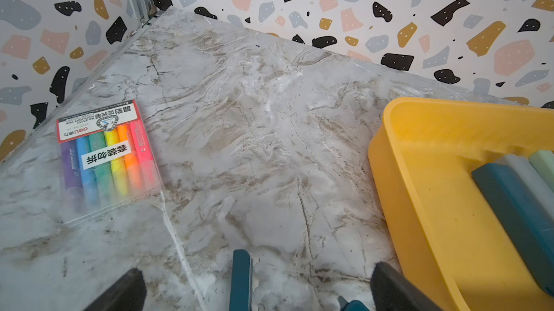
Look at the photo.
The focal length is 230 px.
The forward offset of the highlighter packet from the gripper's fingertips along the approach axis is fifteen centimetres.
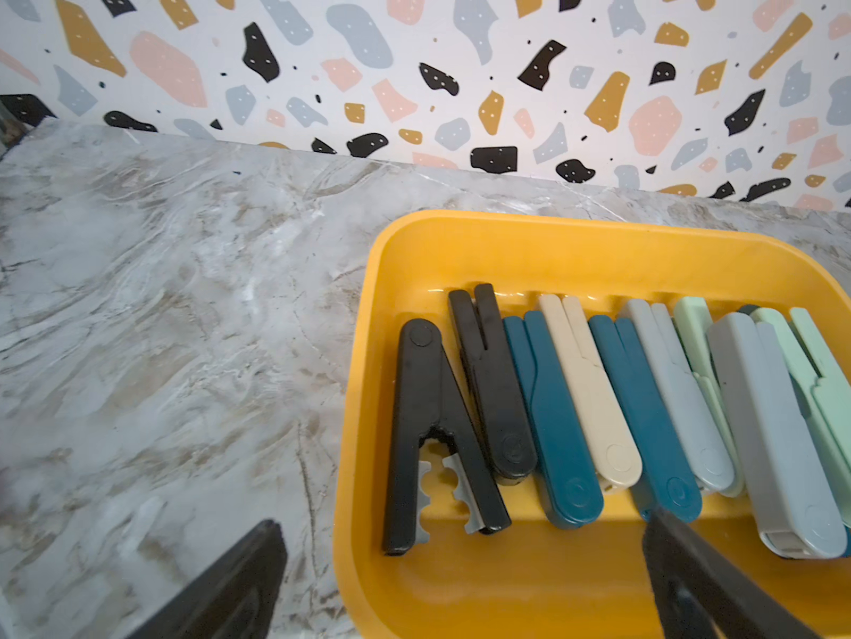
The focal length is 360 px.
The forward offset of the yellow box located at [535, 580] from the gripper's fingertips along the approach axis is six centimetres.
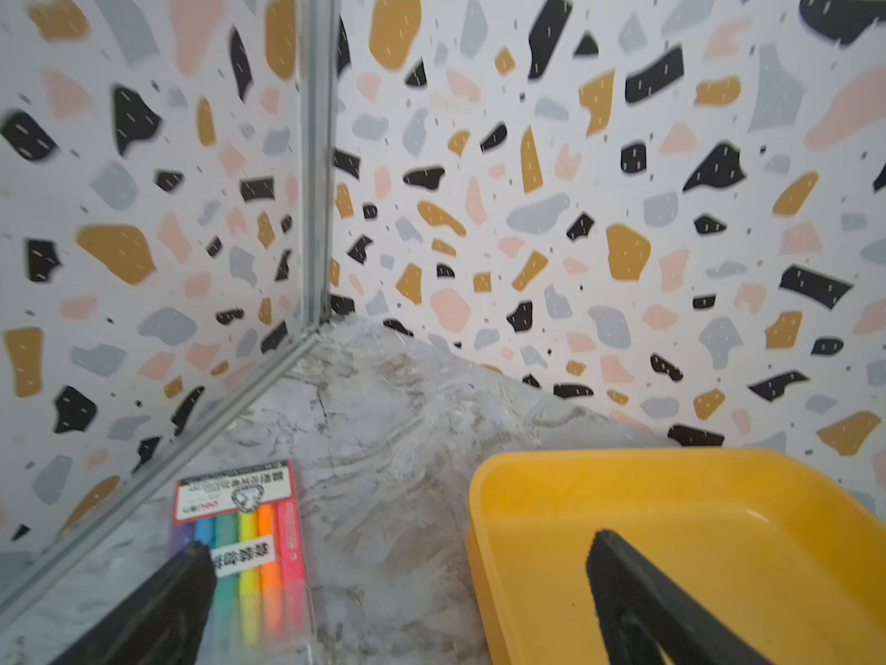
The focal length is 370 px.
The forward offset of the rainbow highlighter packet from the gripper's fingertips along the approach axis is fifteen centimetres.
